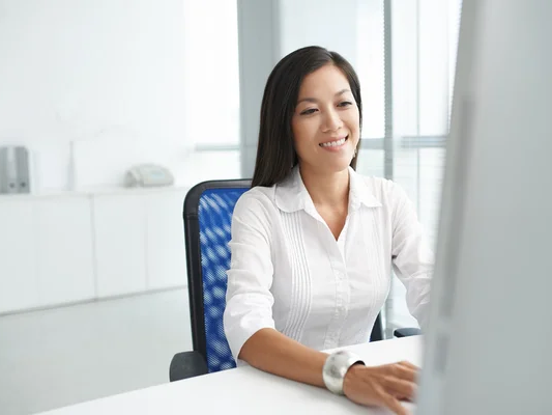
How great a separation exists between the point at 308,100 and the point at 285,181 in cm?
22

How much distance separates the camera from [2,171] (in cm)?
445

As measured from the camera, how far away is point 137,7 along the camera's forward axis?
5238 mm

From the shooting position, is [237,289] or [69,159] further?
[69,159]

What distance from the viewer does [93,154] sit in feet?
16.7

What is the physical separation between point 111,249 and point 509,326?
450 cm

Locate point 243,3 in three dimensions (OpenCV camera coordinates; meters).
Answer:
(-0.23, -1.47, 4.28)

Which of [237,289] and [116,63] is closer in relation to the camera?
[237,289]

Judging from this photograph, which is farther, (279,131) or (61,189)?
(61,189)

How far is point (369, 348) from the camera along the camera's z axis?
3.60 ft

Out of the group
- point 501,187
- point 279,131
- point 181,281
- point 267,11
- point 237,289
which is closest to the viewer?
point 501,187

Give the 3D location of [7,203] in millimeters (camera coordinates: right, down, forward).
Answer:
(-1855, -25, 4126)

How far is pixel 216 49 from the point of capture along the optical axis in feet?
18.5

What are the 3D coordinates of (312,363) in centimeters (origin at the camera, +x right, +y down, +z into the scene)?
(6, 25, 93)

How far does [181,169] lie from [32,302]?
187cm

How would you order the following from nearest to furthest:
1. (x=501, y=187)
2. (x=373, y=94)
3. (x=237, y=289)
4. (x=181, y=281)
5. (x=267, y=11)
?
(x=501, y=187) → (x=237, y=289) → (x=373, y=94) → (x=267, y=11) → (x=181, y=281)

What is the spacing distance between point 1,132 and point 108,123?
849mm

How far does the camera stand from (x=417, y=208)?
3003mm

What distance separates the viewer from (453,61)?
0.24 meters

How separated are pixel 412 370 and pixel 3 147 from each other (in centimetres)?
436

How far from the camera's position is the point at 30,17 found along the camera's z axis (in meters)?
4.72

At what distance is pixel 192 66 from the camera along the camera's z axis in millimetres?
5575

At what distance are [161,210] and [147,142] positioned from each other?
89 centimetres
